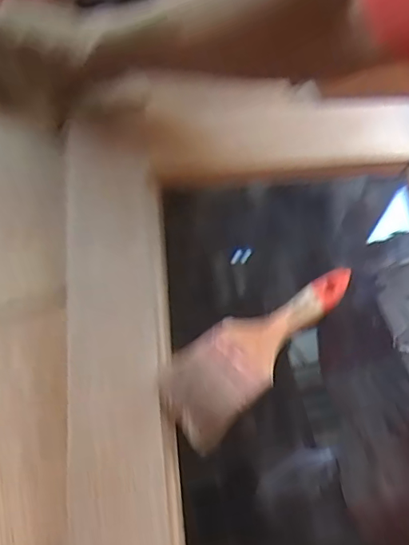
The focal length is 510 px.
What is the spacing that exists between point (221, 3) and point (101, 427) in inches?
13.87

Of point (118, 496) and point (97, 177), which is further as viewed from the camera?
point (97, 177)

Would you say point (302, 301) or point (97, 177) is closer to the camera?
point (302, 301)

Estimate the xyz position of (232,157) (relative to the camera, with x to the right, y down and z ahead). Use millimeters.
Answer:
(28, -109, 516)

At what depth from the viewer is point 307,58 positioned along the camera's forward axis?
45.3 cm

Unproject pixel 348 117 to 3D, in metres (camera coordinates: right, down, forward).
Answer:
(0.147, -0.154, 0.532)

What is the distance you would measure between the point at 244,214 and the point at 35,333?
22.5cm

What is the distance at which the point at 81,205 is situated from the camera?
0.489 metres

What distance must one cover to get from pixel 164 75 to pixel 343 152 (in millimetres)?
184

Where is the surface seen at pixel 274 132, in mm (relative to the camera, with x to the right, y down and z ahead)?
(69, -133, 516)

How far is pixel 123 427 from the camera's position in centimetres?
40.0

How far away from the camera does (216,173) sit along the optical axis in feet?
1.686

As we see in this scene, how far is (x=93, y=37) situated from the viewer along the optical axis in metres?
0.520

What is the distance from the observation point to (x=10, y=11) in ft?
1.669

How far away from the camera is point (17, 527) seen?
38.8 centimetres

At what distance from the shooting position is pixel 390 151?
51.7 centimetres

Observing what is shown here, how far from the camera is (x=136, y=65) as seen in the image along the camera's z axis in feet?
1.675

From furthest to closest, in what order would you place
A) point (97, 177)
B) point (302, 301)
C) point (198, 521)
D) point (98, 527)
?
point (198, 521) > point (97, 177) > point (302, 301) > point (98, 527)

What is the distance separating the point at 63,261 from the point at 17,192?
0.197 meters

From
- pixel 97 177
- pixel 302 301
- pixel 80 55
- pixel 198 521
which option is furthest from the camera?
pixel 198 521

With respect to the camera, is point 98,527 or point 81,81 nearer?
point 98,527

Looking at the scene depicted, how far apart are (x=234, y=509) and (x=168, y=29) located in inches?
22.90

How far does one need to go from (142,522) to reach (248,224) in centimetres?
29.5
